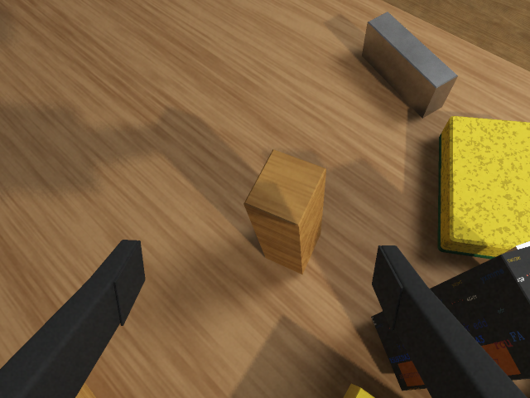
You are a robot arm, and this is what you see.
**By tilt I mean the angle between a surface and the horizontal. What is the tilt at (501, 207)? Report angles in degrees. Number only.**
0

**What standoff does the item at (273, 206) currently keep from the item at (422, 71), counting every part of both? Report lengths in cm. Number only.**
14.6

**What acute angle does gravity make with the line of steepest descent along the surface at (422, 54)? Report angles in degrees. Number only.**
90

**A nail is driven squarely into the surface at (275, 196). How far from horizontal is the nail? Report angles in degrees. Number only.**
90

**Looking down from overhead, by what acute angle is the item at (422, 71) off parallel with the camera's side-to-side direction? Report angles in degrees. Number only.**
60

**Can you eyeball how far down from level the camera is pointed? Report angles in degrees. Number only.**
65

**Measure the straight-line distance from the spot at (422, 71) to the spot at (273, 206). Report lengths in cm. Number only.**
20.3

